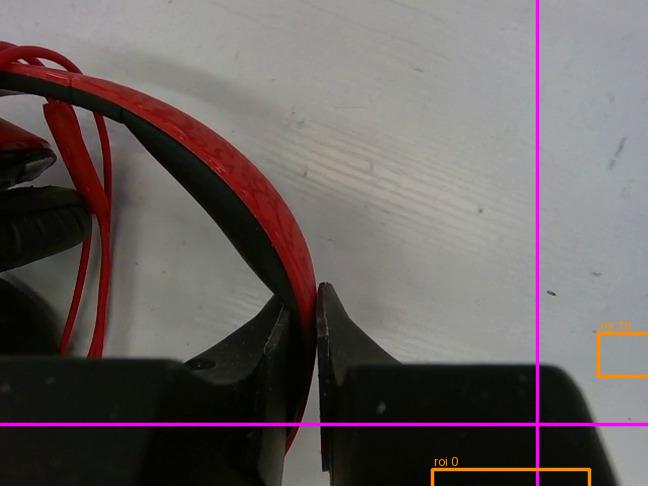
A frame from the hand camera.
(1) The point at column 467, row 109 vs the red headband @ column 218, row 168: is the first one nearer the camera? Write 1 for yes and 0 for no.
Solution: 0
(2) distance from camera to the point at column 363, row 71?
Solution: 17.6 centimetres
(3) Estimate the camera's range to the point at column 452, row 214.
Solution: 18.2 centimetres
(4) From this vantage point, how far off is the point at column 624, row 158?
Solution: 17.6 centimetres
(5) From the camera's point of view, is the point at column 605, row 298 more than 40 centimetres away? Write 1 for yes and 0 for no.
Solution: 0
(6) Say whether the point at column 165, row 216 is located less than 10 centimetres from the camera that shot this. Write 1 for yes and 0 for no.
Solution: 0
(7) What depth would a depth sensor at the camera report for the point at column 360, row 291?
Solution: 18.7 centimetres
